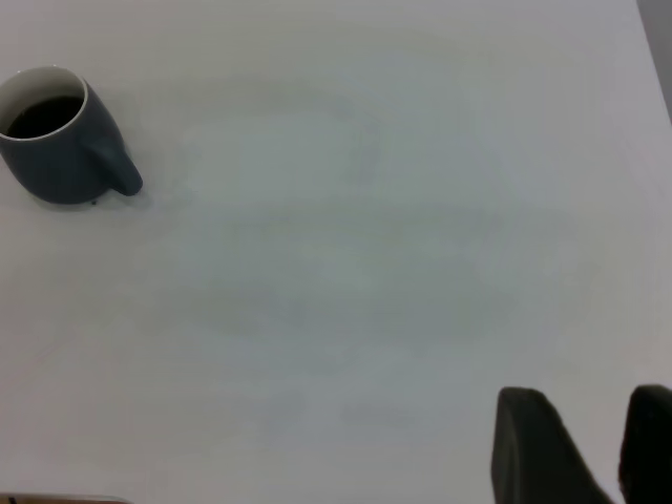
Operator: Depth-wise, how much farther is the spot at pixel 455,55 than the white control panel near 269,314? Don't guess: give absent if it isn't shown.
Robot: absent
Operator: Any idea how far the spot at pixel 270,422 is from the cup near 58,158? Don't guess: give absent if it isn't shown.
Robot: Around 260 mm.
